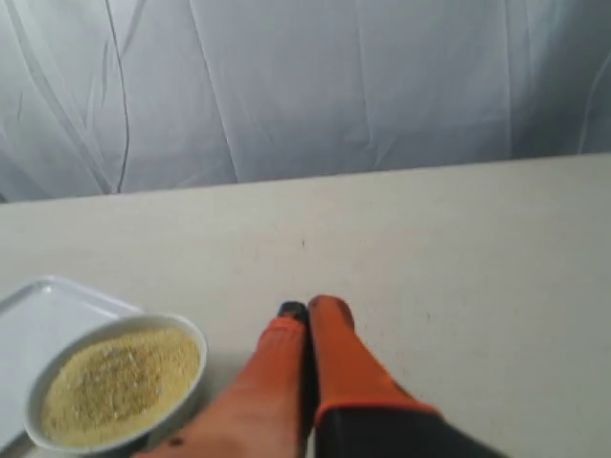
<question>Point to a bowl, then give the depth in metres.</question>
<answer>column 194, row 337, 0.368 meters</answer>
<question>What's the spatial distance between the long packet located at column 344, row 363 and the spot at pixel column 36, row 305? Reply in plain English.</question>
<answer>I can't find the long packet in this picture.</answer>
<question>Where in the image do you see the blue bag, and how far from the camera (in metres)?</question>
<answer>This photo doesn't show any blue bag.</answer>
